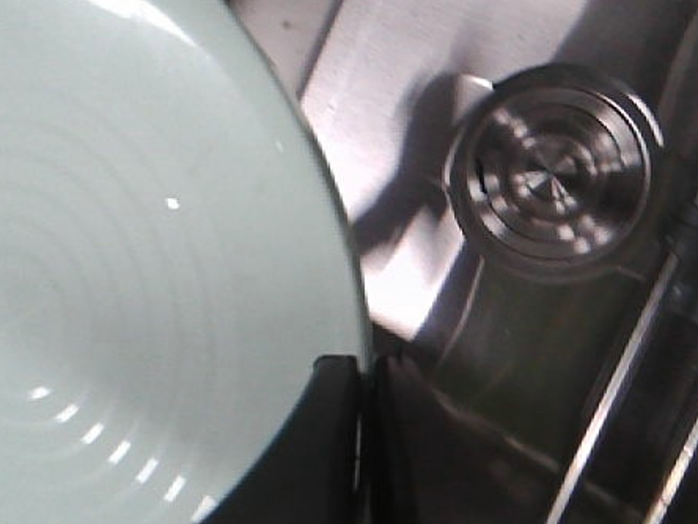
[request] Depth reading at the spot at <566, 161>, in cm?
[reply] 48.3 centimeters
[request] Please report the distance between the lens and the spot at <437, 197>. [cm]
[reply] 51.9 centimeters
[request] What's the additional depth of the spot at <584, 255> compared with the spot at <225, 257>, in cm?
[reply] 32.5 centimeters
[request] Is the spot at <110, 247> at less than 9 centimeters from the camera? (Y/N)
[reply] N
